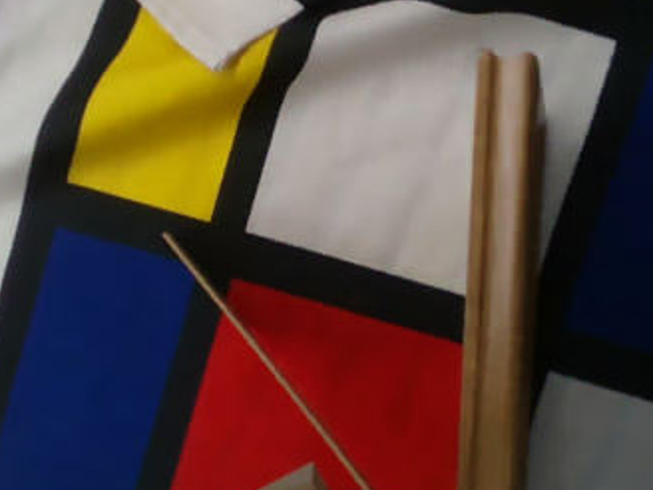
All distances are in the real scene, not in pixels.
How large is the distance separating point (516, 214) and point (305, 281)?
0.875ft

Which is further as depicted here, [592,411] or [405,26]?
[592,411]

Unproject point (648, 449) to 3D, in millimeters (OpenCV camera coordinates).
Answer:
(184, 117, 518)

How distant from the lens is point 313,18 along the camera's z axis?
0.48 m

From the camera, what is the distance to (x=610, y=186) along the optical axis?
505mm

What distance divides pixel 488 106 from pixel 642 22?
0.29 meters

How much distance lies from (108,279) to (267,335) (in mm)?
96

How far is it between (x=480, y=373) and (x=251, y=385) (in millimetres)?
274

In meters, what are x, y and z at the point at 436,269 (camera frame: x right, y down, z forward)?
(0.062, 0.014, 0.508)

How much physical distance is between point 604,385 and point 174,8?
0.32 m

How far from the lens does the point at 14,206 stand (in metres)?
0.50

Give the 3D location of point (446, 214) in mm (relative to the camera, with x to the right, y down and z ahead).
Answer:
(68, -17, 505)

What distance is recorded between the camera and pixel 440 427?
1.689 feet

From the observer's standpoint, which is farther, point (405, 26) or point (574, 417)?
point (574, 417)

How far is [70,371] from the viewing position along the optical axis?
512mm

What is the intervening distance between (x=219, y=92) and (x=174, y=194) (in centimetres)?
6.4

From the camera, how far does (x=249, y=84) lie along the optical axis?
482 millimetres

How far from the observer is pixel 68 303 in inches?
20.03

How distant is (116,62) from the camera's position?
489mm

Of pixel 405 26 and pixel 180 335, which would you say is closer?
pixel 405 26

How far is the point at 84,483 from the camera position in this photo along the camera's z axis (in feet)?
1.70
